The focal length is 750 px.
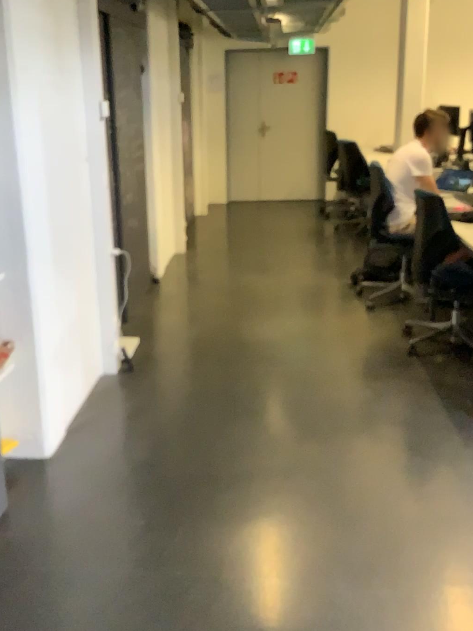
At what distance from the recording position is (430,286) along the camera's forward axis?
14.8 ft

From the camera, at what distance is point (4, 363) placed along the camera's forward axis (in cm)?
320

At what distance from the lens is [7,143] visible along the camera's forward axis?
2.95 metres

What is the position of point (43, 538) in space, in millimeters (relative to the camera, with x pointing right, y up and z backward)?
(-706, -811, -2725)

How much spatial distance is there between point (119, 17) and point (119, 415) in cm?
271

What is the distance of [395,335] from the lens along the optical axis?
15.6 ft

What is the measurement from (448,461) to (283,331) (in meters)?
1.84

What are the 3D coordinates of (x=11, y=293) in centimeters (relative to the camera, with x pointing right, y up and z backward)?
(-96, 9, -314)

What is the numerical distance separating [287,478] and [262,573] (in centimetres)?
65

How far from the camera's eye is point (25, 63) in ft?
10.1

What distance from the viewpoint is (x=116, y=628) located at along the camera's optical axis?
7.45 ft

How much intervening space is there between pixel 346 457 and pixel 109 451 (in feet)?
3.48

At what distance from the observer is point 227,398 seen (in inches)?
156

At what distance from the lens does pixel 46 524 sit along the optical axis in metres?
2.81

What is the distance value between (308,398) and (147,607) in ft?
5.81

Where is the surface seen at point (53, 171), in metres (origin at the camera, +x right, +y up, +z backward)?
(-0.85, 0.67, -3.42)

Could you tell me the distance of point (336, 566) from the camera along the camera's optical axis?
2570 mm
